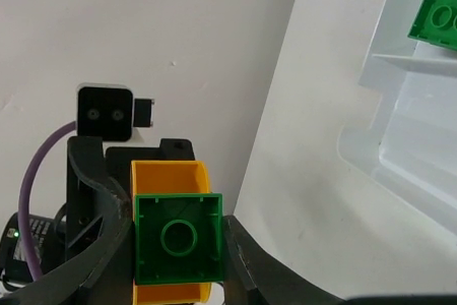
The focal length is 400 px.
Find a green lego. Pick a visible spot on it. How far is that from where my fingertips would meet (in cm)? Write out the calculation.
Where the fingertips would meet: pixel (179, 223), depth ≈ 14.9 cm
Green lego: pixel (179, 240), depth ≈ 13.8 cm
Ahead = object depth - fingertip depth = 13.8 - 14.9 = -1.1 cm
Right of the fingertips ≈ 0.0 cm
Down from the fingertips ≈ 0.4 cm
Total distance = √(ahead² + right² + down²) = √((-1.1)² + 0.0² + 0.4²) = 1.2 cm
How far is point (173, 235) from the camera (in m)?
0.138
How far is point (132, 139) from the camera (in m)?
0.314
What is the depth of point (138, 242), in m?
0.134
